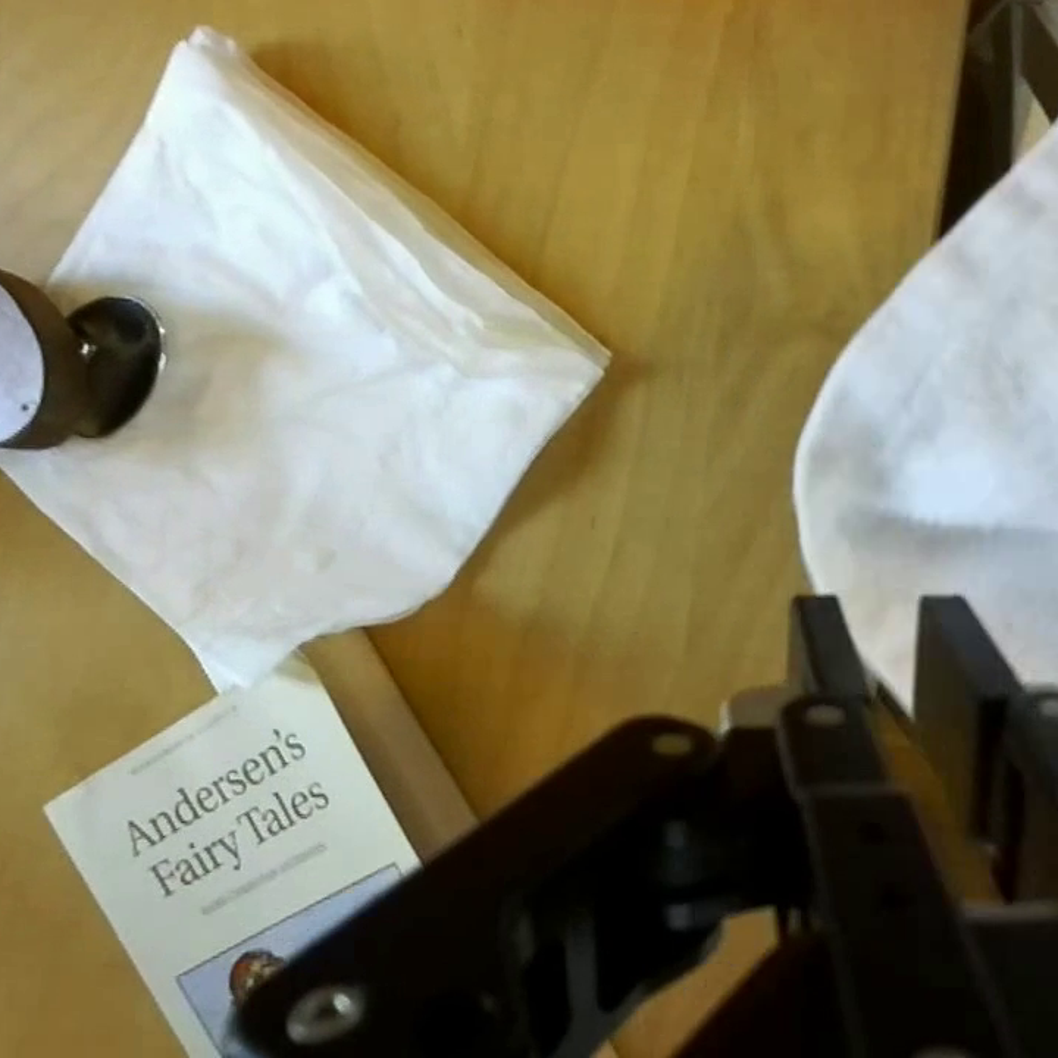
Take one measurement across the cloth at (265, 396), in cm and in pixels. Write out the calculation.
True size ~ 17.1 cm
Opposite edges: (74, 240), (463, 558)
Apparent size = sqrt((463 - 74)**2 + (558 - 240)**2) = 502 px
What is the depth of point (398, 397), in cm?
33.0
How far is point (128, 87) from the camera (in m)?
0.35
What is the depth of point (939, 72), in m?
0.31
